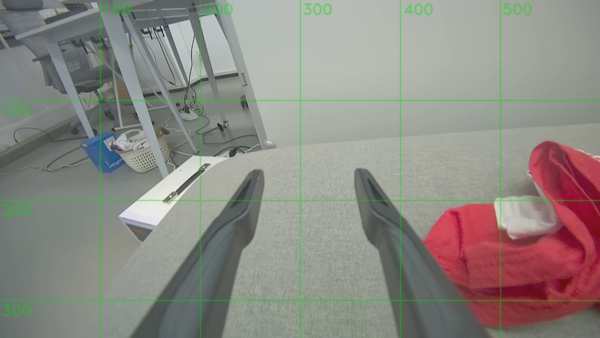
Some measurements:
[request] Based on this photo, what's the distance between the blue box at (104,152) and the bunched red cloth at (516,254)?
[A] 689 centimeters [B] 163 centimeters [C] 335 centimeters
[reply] [B] 163 centimeters
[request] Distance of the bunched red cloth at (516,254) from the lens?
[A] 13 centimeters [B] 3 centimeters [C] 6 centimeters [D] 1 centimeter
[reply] [A] 13 centimeters
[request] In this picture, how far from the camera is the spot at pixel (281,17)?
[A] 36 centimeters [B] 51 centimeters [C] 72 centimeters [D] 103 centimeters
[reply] [B] 51 centimeters
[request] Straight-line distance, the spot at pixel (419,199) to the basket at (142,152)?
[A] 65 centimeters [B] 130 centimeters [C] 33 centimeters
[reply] [B] 130 centimeters
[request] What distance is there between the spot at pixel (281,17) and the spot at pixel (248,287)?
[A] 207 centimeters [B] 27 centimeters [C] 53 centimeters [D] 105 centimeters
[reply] [C] 53 centimeters
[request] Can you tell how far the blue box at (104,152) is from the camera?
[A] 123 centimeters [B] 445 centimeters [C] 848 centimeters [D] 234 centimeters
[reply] [A] 123 centimeters
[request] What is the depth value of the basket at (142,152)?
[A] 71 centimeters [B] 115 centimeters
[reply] [B] 115 centimeters
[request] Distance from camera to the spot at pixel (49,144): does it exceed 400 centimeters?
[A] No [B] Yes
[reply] [A] No
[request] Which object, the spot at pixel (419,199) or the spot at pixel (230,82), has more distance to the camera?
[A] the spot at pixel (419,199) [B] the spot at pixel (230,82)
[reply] [B] the spot at pixel (230,82)
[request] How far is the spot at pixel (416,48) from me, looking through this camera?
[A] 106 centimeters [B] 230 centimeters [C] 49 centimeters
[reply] [C] 49 centimeters
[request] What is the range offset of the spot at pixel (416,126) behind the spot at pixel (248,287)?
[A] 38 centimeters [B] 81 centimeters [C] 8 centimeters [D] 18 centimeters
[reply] [A] 38 centimeters
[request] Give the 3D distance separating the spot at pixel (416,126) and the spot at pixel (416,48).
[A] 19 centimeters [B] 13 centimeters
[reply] [A] 19 centimeters
